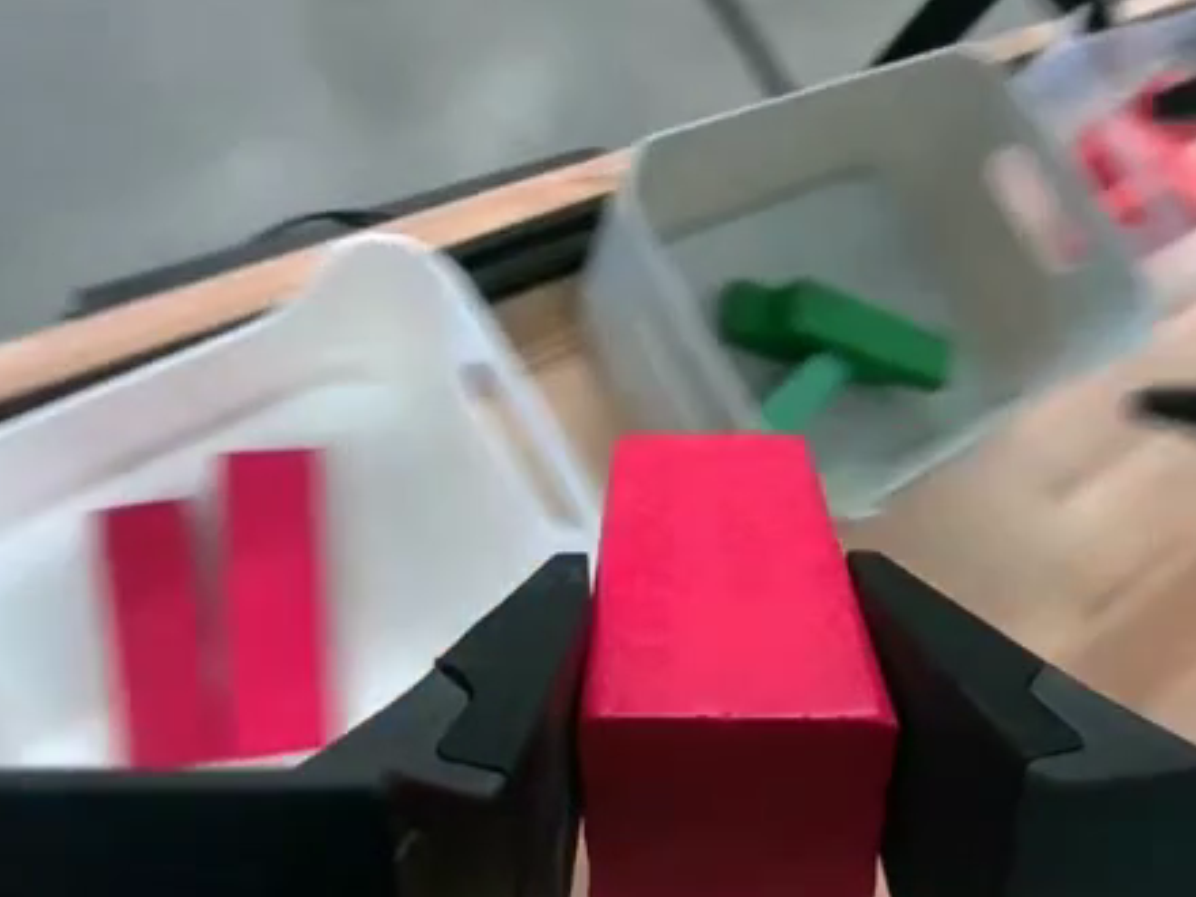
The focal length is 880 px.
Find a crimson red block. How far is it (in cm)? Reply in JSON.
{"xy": [735, 735], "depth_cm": 7.8}
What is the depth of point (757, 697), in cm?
8.0
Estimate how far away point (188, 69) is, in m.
1.326
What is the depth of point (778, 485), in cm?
11.6
